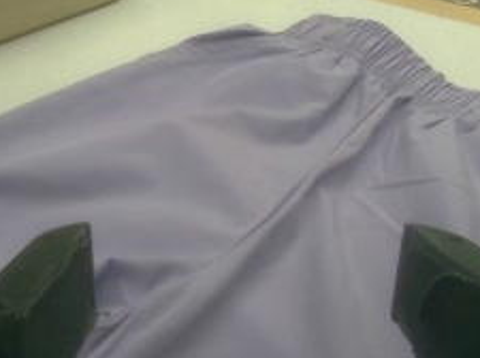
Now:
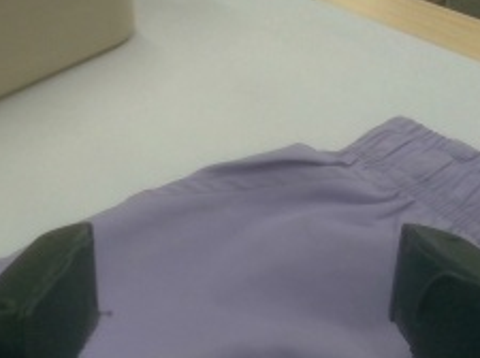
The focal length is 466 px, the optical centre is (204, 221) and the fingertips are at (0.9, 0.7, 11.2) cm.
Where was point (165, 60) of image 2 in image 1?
[150, 9]
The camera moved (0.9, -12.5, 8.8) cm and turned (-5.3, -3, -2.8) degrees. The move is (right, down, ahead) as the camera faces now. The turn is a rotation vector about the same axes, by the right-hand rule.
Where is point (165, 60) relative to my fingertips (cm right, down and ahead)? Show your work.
Same point in image 1: (150, 9)
Lens distortion: small
With the camera's turn undone = (150, 9) rotated by (5.3, 3, 2.8) degrees = (185, -46)
Shift in y = -46 - 60 = -106 px
Pixels from centre = -46 - 221 = -267 px
Depth = (focal length · move down - pixels from centre · move ahead) / shift = (466 · (-12.5) - (-267) · 8.8) / (-106) = (-5825 - (-2349.6)) / (-106) = -3475.4 / (-106) = 32.8 cm
Right of the camera = (x - centre x) · depth / focal length = (165 - 204) · 32.8 / 466 = -2.7 cm
Down from the camera = (y - centre y) · depth / focal length = (60 - 221) · 32.8 / 466 = -11.3 cm
From the fingertips = (right, down, depth) - fingertips = (-2.7, -11.3, 32.8) - (0.9, 0.7, 11.2) = (-3.6, -12.0, 21.6) cm
Would closing now pinch that exact spot? no
